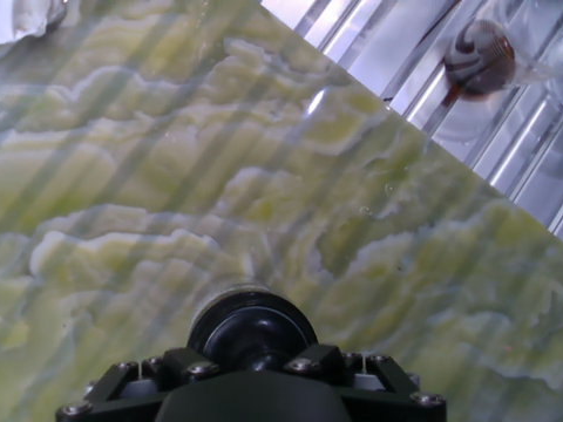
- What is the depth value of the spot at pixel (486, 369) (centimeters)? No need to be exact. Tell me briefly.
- Looks like 40 centimetres.
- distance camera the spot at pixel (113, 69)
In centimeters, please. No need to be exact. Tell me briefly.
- 36 centimetres from the camera.
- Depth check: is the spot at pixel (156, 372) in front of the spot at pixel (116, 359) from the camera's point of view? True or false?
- True.
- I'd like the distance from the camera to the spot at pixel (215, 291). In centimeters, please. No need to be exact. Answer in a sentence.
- Its depth is about 37 centimetres.
